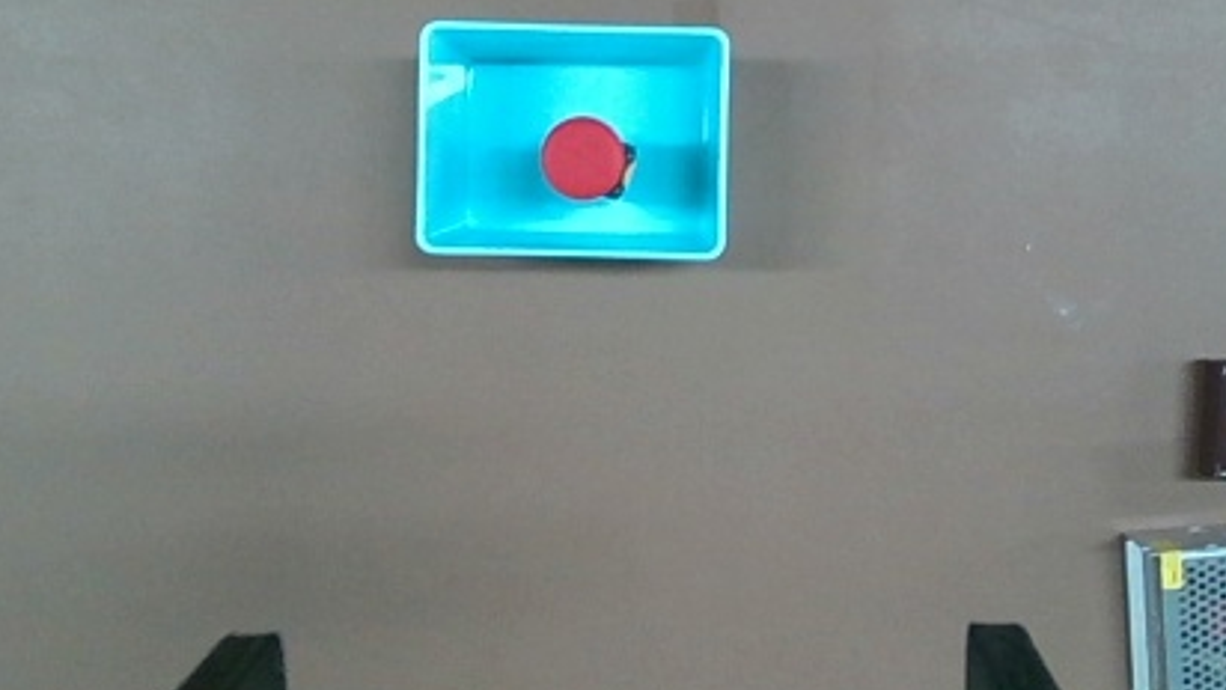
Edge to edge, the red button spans 3.9 cm.
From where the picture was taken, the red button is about 52.1 cm away.
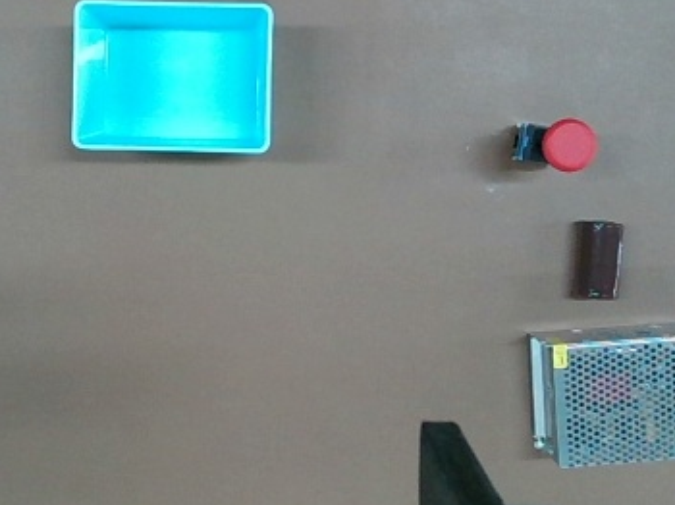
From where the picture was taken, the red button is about 52.8 cm away.
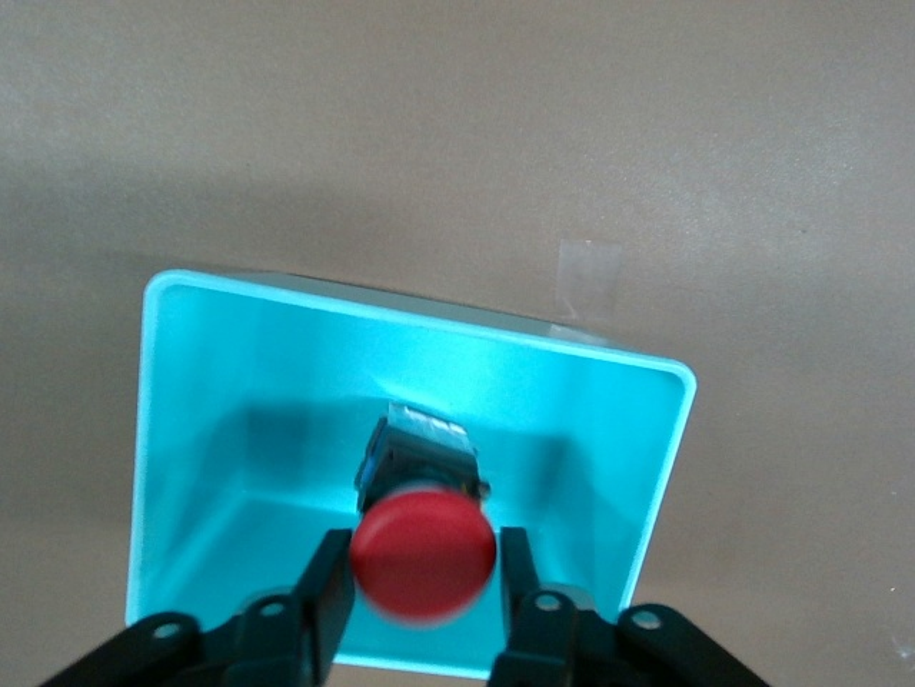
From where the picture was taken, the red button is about 13.7 cm away.
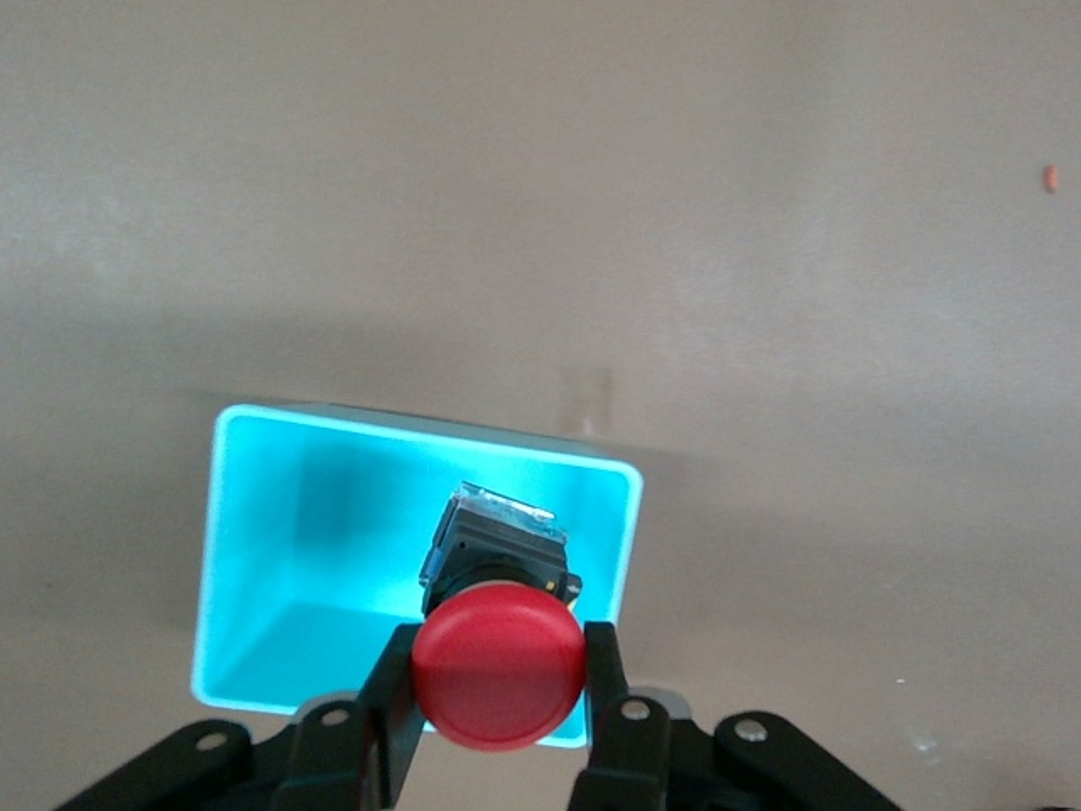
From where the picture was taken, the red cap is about 13.6 cm away.
